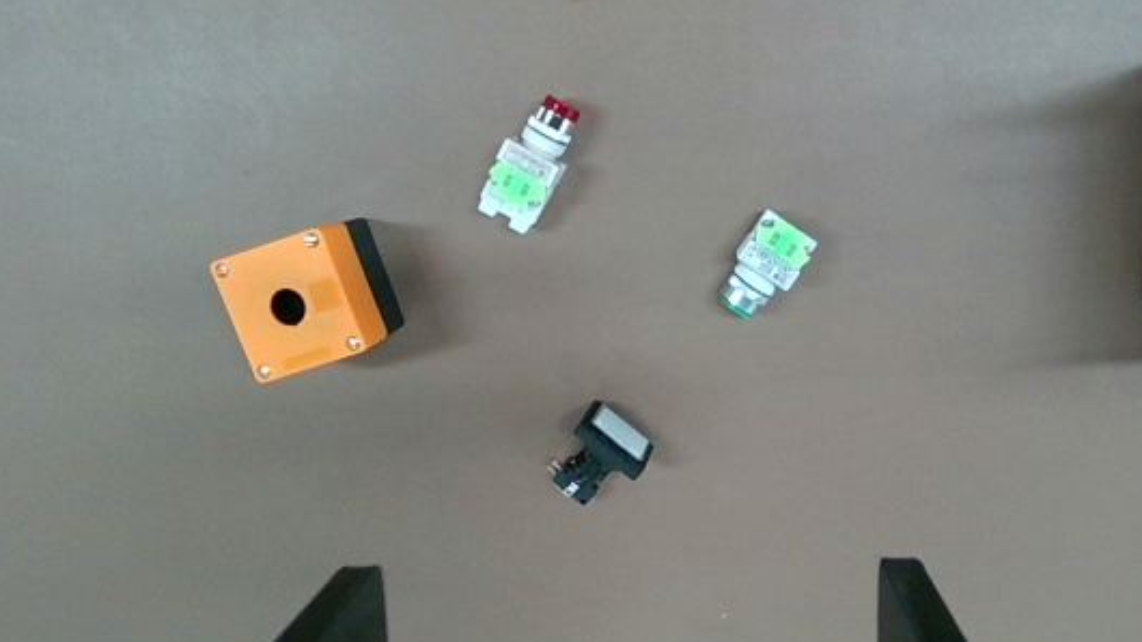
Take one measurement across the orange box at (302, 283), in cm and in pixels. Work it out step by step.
Real size ≈ 7.6 cm
Opposite edges: (288, 238), (329, 363)
Size in the image = √((329 − 288)² + (363 − 238)²) = 132 px
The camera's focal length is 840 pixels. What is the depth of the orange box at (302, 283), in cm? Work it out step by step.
Depth = focal length × real size / size in the image = 840 × 7.6 / 132 = 48.4 cm
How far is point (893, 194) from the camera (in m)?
0.52
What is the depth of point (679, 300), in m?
0.54
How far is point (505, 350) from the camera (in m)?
0.55
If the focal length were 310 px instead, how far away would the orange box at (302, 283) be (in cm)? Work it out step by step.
Depth = focal length × real size / size in the image = 310 × 7.6 / 132 = 17.8 cm
